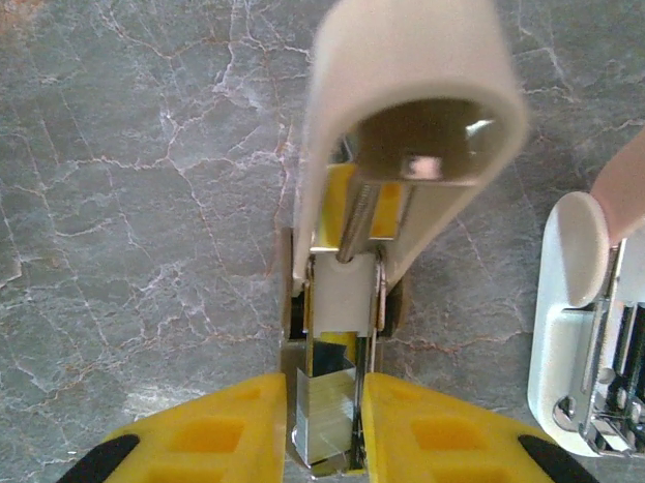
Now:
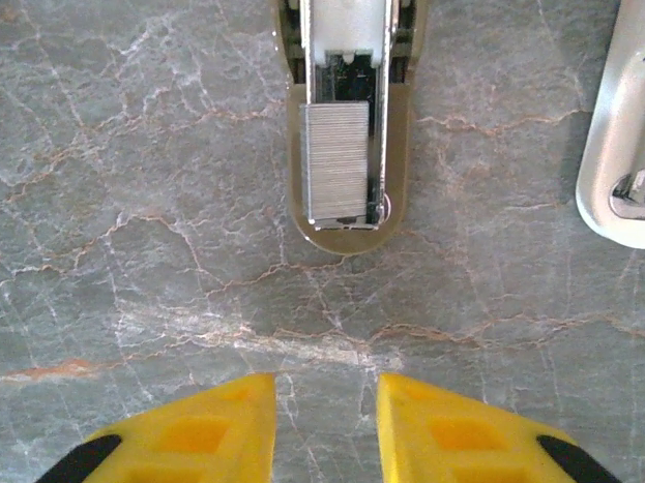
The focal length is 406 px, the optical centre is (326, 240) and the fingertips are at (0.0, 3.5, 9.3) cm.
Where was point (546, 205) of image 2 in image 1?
[503, 408]
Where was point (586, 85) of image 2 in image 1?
[524, 313]
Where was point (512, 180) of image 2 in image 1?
[472, 388]
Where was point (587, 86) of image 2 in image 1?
[525, 313]
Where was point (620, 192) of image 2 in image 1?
[563, 408]
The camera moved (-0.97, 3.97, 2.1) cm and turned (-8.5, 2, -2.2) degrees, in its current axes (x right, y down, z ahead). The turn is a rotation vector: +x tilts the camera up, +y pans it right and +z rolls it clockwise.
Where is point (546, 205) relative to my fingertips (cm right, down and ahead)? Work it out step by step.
In image 1: (503, 408)
Lens distortion: small
Corrected for the turn = (503, 408) rotated by (8.5, -2, 2.2) degrees = (473, 345)
Disparity in y = 345 - 205 = 140 px
Pixels from centre = 345 - 240 = 105 px
Depth = (focal length × move down - pixels from centre × move ahead) / disparity = (406 × 3.97 - 105 × 2.1) / 140 = (1611.82 - 220.5) / 140 = 1391.32 / 140 = 9.9 cm
Right of the camera = (x - centre x) × depth / focal length = (546 - 326) × 9.9 / 406 = 5.4 cm
Down from the camera = (y - centre y) × depth / focal length = (205 - 240) × 9.9 / 406 = -0.9 cm
From the fingertips = (right, down, depth) - fingertips = (5.4, -0.9, 9.9) - (0.0, 3.5, 9.3) = (5.4, -4.4, 0.6) cm
If I closed now, would that point be between the fingertips? no
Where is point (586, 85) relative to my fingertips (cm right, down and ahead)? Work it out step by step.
In image 1: (524, 313)
Lens distortion: small
Corrected for the turn = (524, 313) rotated by (8.5, -2, 2.2) degrees = (502, 258)
Disparity in y = 258 - 85 = 173 px
Pixels from centre = 258 - 240 = 18 px
Depth = (focal length × move down - pixels from centre × move ahead) / disparity = (406 × 3.97 - 18 × 2.1) / 173 = (1611.82 - 37.8) / 173 = 1574.02 / 173 = 9.1 cm
Right of the camera = (x - centre x) × depth / focal length = (586 - 326) × 9.1 / 406 = 5.8 cm
Down from the camera = (y - centre y) × depth / focal length = (85 - 240) × 9.1 / 406 = -3.5 cm
From the fingertips = (right, down, depth) - fingertips = (5.8, -3.5, 9.1) - (0.0, 3.5, 9.3) = (5.8, -7.0, -0.2) cm
If I closed now, would that point be between the fingertips? no
